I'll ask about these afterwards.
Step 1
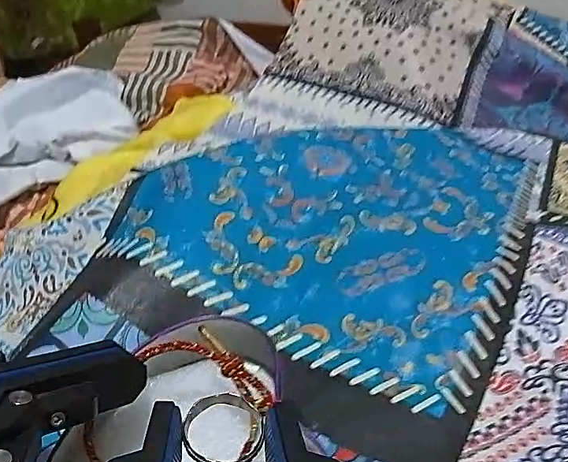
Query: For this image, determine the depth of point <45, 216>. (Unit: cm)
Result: 40.5 cm
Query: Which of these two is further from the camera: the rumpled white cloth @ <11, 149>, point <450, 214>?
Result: the rumpled white cloth @ <11, 149>
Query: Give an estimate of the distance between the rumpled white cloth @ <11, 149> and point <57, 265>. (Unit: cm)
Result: 44.5 cm
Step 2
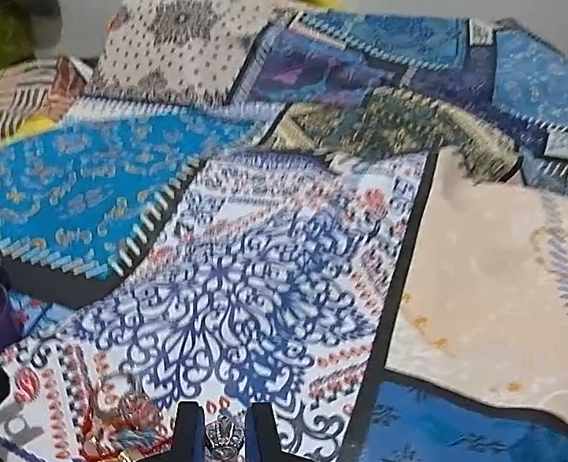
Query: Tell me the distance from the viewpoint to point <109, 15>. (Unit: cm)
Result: 154.4 cm
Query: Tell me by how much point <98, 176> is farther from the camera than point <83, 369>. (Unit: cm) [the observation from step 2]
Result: 17.4 cm
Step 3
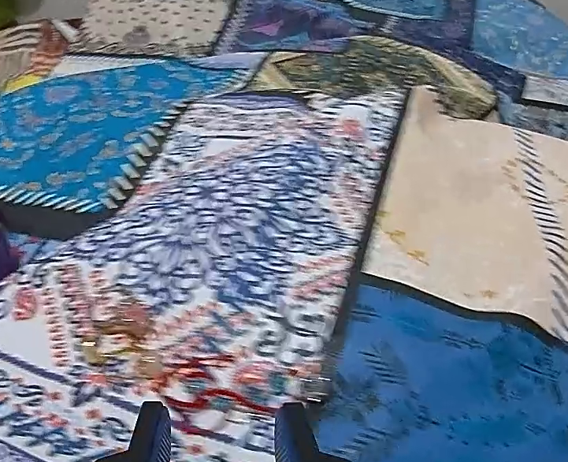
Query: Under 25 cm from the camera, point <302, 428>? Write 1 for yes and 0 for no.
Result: 1
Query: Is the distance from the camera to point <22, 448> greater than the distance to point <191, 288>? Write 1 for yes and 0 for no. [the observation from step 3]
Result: 0
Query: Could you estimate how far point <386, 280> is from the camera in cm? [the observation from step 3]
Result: 20.3 cm
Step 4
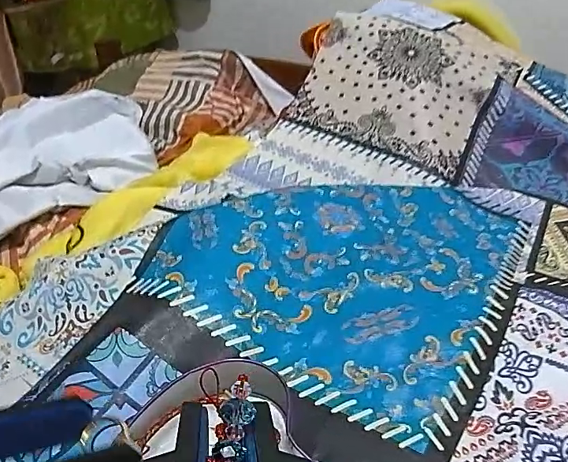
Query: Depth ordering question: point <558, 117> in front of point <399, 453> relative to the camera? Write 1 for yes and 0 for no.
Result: 0
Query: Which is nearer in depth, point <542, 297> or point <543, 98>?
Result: point <542, 297>
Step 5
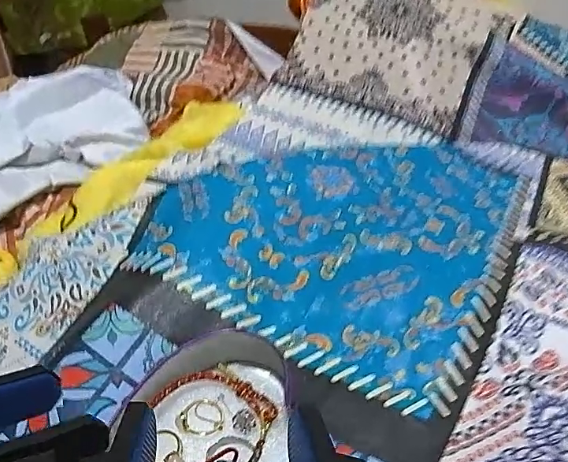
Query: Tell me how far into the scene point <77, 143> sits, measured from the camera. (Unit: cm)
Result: 68.3 cm
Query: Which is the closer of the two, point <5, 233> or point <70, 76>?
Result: point <5, 233>
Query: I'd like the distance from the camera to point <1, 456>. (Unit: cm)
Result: 10.2 cm
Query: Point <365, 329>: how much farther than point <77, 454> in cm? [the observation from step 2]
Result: 5.7 cm
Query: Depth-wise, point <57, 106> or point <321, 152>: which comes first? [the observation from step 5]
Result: point <321, 152>
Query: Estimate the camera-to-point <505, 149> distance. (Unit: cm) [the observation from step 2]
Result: 45.5 cm
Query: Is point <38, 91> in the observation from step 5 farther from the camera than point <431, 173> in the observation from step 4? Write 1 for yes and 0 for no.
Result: 1
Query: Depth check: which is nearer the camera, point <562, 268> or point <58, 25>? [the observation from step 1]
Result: point <562, 268>
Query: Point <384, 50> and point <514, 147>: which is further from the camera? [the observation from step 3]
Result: point <384, 50>
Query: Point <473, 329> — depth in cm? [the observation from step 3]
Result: 18.5 cm
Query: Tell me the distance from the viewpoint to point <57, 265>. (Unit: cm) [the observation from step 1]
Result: 27.8 cm
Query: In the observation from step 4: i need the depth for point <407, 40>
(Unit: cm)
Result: 57.3 cm
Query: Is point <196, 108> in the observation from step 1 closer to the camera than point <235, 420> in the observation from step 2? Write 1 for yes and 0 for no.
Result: 0
